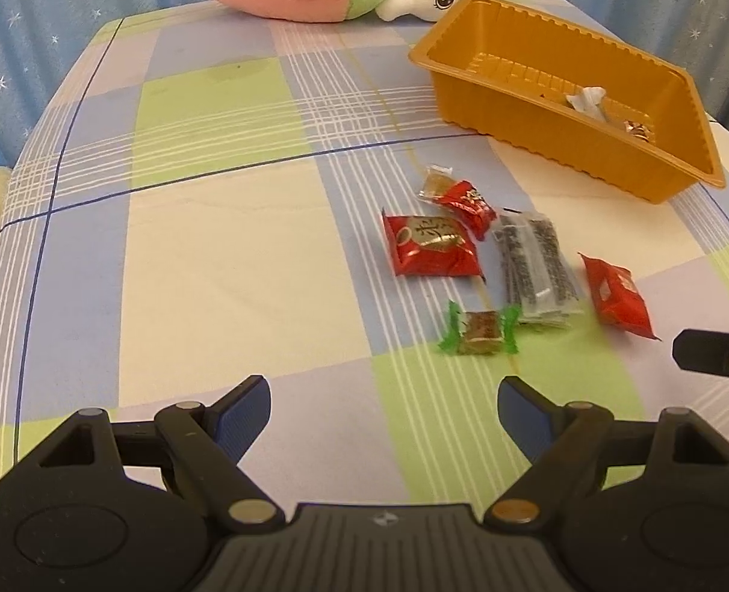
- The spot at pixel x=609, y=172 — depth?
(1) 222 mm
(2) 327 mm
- (2) 327 mm
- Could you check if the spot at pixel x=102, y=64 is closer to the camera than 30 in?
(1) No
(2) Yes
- (2) Yes
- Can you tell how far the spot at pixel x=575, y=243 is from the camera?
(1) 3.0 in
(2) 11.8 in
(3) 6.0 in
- (2) 11.8 in
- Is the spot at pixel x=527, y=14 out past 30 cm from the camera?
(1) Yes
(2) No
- (1) Yes
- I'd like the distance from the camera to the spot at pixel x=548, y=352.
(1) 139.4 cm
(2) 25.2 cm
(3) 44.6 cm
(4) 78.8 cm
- (2) 25.2 cm
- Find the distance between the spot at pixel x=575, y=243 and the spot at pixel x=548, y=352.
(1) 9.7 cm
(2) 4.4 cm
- (1) 9.7 cm
